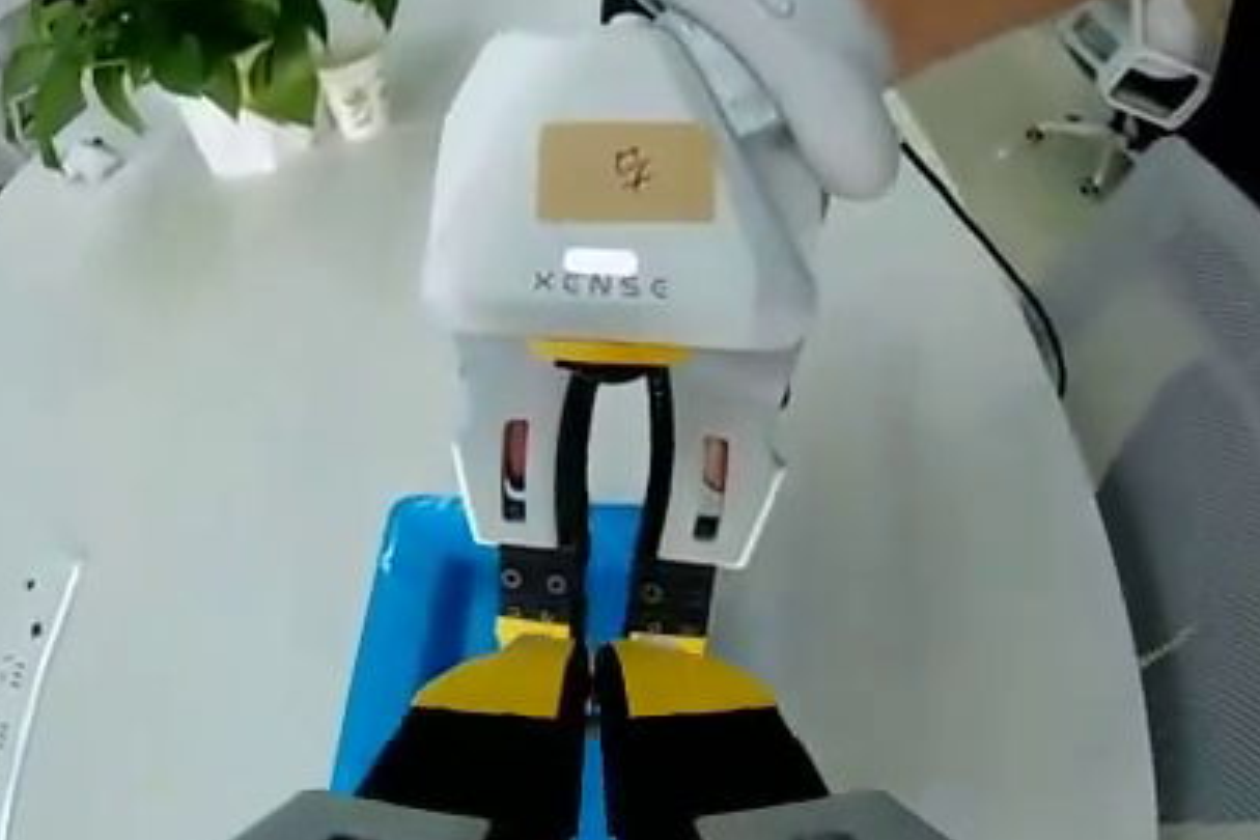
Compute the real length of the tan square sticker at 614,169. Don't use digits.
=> one inch
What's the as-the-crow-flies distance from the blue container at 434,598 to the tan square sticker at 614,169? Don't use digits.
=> nine inches
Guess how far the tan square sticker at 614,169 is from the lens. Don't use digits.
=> four inches
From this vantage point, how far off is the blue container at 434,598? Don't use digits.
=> eleven inches
